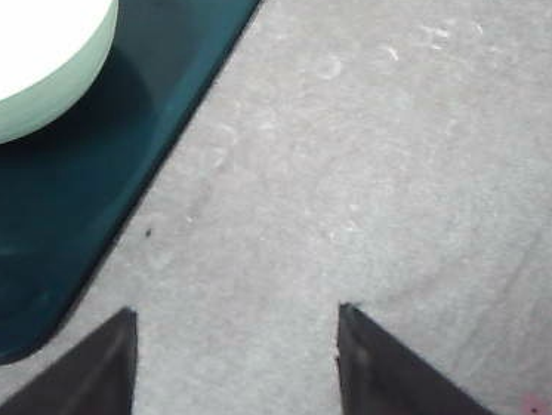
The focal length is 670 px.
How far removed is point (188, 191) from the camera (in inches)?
11.30

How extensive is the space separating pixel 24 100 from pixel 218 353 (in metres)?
0.119

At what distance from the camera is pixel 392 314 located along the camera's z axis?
10.34 inches

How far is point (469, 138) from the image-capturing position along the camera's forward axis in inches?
11.80

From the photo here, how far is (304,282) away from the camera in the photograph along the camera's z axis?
10.57 inches

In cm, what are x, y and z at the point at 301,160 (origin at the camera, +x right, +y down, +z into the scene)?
(1.1, -2.1, 29.4)

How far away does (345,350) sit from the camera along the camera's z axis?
113mm

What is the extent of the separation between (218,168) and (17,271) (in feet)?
0.307

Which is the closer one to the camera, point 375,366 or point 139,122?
point 375,366

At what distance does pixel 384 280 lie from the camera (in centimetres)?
26.9

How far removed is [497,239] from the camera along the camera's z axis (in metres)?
0.277

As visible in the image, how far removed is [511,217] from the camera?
0.926 ft

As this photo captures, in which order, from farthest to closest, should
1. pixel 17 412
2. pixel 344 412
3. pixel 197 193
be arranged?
1. pixel 197 193
2. pixel 344 412
3. pixel 17 412

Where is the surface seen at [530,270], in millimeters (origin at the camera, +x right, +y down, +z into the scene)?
(99, 24, 271)

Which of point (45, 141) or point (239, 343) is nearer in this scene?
point (239, 343)

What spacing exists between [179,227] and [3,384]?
8.9cm

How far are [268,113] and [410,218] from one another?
8.0 cm

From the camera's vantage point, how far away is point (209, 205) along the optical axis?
0.284 m

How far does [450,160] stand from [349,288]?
0.075 metres

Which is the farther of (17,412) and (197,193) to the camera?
(197,193)

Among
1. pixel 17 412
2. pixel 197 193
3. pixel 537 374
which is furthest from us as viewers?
pixel 197 193

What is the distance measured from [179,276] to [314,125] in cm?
9.2

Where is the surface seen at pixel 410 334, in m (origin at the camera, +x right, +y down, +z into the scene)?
(0.050, 0.047, 0.259)
